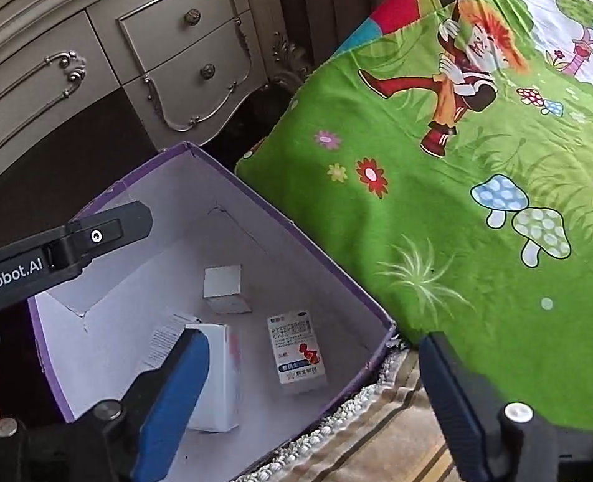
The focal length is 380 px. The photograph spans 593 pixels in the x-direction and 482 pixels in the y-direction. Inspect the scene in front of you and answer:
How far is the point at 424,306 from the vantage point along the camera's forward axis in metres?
0.258

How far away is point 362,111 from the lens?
0.333m

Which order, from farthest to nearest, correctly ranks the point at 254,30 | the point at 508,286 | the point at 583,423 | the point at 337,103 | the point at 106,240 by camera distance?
the point at 254,30
the point at 337,103
the point at 508,286
the point at 583,423
the point at 106,240

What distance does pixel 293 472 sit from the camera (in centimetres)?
16.9

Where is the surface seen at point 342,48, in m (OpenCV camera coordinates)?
(0.044, -0.192, 0.346)

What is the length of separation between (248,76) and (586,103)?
0.595 m

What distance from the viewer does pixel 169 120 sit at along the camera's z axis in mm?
623

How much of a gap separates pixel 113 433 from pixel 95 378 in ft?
1.157

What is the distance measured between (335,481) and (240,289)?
0.234 m

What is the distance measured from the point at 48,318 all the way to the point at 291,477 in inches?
12.09

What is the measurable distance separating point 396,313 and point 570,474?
0.206 metres

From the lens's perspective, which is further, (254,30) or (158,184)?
(254,30)

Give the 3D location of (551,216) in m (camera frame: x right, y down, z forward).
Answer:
(0.220, -0.020, 0.278)

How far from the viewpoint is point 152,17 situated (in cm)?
48.7

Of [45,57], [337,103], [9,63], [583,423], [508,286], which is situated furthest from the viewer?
[45,57]

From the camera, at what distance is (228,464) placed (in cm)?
30.9

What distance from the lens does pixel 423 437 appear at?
0.557 feet

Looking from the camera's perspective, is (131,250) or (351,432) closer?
(351,432)

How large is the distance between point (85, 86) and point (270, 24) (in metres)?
0.372

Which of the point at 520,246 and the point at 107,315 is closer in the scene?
the point at 520,246

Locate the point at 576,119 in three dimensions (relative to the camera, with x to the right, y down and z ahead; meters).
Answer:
(0.325, -0.142, 0.343)

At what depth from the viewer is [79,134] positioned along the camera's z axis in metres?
0.537

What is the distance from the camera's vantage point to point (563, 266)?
0.822 feet
